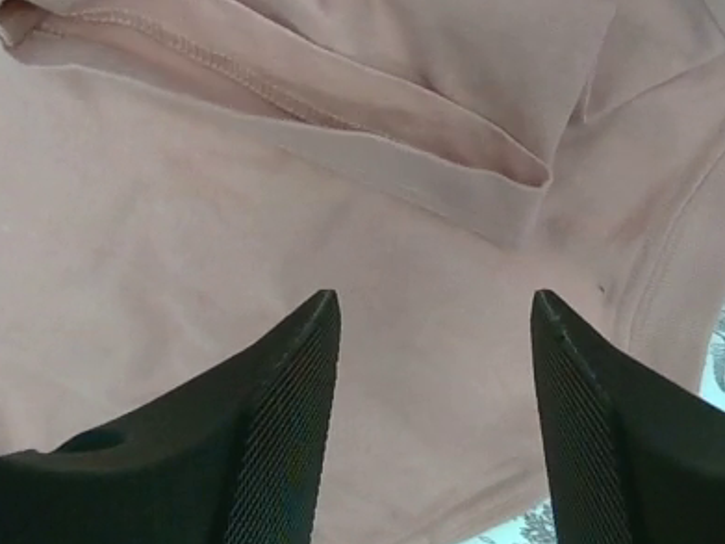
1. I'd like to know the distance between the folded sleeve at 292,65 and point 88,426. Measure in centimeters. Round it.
16 centimeters.
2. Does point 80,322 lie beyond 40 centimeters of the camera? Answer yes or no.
No.
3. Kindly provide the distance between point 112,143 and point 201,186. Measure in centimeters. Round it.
3 centimeters.
